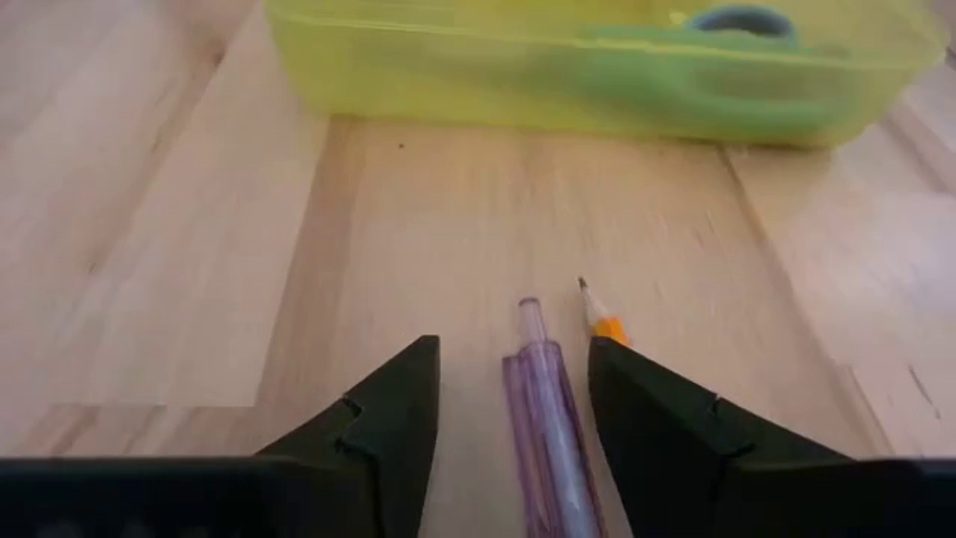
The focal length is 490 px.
(1) Are the jaws located left of the orange pencil located at [601, 317] in this frame? (yes/no)
Solution: Yes
(2) From what you can see on screen, is the orange pencil located at [601, 317] up or down from the purple pen located at [551, 419]?
Solution: Up
